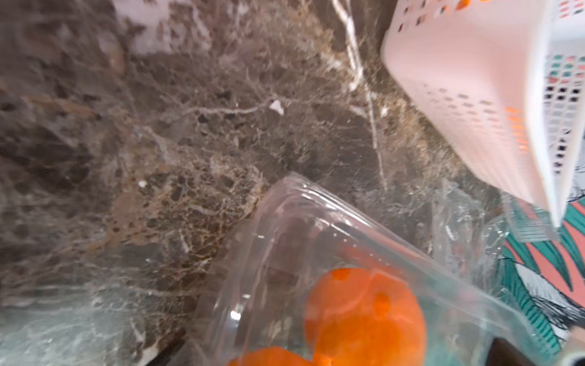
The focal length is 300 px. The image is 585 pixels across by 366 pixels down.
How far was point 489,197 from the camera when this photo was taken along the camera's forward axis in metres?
0.459

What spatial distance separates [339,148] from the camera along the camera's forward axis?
19.7 cm

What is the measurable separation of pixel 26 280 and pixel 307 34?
0.150m

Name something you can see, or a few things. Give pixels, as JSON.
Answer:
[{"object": "clear container", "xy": [287, 240]}]

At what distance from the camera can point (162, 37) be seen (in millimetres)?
122

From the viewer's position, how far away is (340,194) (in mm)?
205

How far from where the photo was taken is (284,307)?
0.621 feet

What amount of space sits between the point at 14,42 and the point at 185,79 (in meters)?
0.047

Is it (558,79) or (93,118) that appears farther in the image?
(558,79)

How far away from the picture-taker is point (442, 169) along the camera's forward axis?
0.312m

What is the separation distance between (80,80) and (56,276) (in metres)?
0.062

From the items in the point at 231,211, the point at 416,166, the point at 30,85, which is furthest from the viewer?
the point at 416,166

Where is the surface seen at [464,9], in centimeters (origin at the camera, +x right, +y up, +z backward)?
(8.8, 8.2, -14.1)

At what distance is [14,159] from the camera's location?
10.4cm

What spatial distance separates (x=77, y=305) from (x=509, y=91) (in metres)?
0.197

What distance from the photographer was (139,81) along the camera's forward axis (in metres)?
0.120

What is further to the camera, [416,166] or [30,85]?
[416,166]

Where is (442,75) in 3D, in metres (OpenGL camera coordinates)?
(0.087, 0.058, -0.163)
